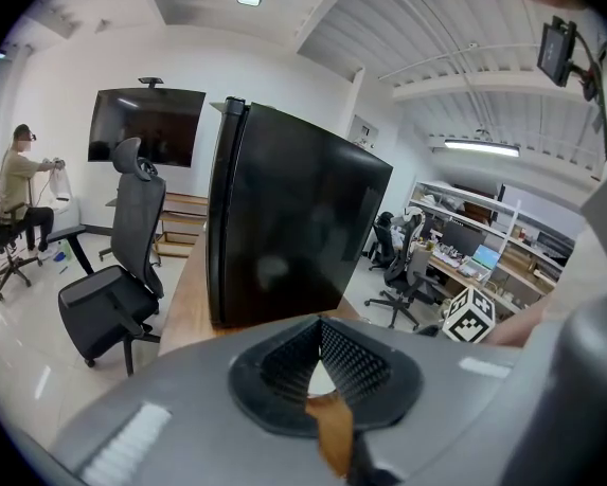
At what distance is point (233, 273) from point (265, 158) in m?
0.222

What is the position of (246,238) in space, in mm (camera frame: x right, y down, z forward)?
(-104, -7, 282)

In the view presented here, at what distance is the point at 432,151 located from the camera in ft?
8.658

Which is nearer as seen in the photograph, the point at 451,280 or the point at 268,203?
the point at 268,203

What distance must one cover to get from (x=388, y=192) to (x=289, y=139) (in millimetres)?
2851

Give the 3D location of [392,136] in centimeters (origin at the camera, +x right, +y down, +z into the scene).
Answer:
(135.7, -165.8, 196.8)

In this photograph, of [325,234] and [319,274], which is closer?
[325,234]

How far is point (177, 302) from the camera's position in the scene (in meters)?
0.377

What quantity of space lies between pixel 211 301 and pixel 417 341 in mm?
372

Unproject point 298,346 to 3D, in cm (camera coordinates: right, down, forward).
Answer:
(-0.4, 6.0, 8.4)

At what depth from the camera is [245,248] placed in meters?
0.290

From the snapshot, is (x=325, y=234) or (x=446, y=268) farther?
(x=446, y=268)

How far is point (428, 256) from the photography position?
122.0cm

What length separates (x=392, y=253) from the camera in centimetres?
227.2

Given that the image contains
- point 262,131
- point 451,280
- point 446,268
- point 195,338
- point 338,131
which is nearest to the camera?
point 262,131

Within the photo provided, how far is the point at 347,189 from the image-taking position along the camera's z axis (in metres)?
0.313

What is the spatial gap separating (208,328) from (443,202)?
4.276m

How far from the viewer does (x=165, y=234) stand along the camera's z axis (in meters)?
1.591

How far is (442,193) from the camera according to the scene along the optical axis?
2.660m

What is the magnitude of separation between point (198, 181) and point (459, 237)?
3467 millimetres

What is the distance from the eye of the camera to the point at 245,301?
1.136 ft

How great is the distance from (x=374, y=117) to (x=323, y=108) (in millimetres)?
737

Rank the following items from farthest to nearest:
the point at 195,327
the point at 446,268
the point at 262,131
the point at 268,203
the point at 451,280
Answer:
1. the point at 451,280
2. the point at 446,268
3. the point at 195,327
4. the point at 268,203
5. the point at 262,131
